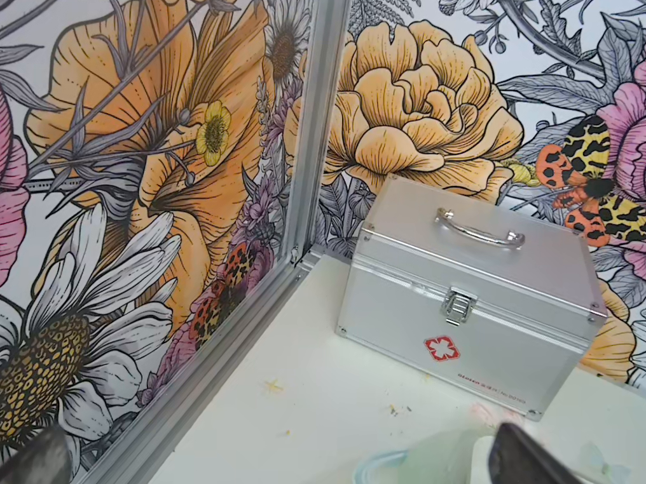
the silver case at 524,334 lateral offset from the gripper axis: Right 10.0 inches.
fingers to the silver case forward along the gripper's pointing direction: 11.2 inches.
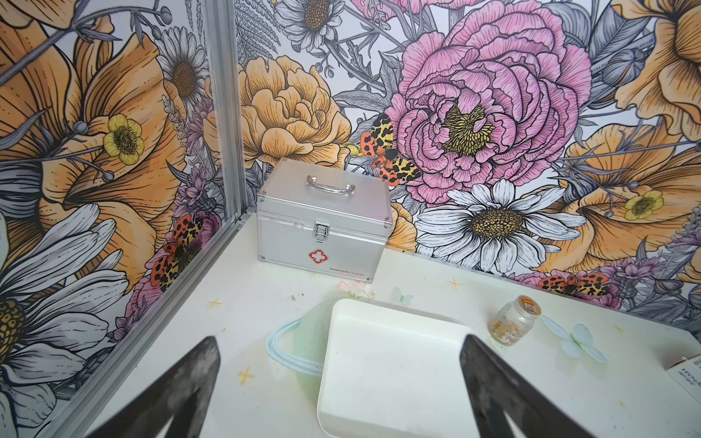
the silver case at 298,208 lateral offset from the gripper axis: Left 3.3 inches.
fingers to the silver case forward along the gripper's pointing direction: 13.4 inches.
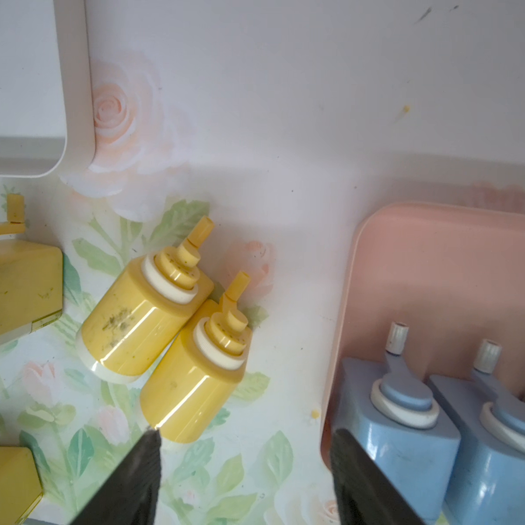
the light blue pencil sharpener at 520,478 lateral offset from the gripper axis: Right 5.6 inches.
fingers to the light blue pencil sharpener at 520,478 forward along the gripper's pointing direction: 1.2 inches.
